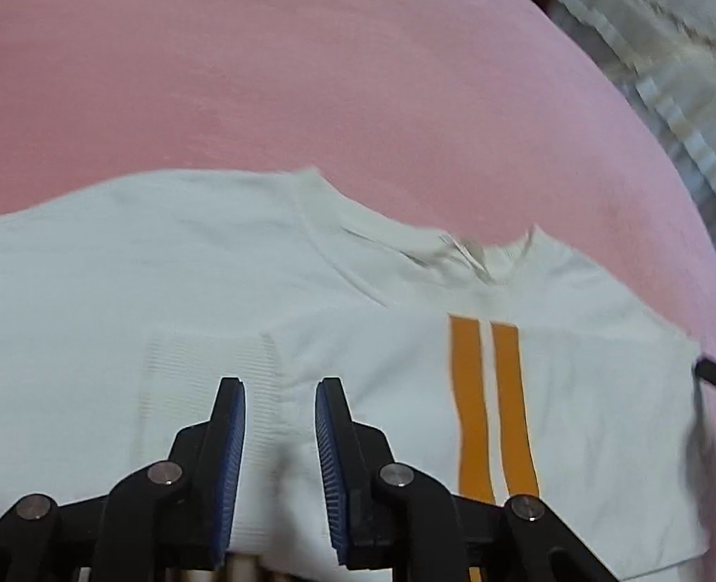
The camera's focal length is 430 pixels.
* **the point at (395,500) distance from viewpoint:** 72 millimeters
* **closer: the point at (78,27) or the point at (489,384):** the point at (489,384)
* **range to the point at (508,260):** 270 millimeters
* **straight-line distance the point at (359,103) to the point at (395,500):** 303 millimeters
* **viewer distance to the point at (10,123):** 198 millimeters
* **nearer the camera, the point at (594,421) or the point at (359,103):** the point at (594,421)
* **the point at (594,421) distance from the point at (489,384):** 85 millimeters
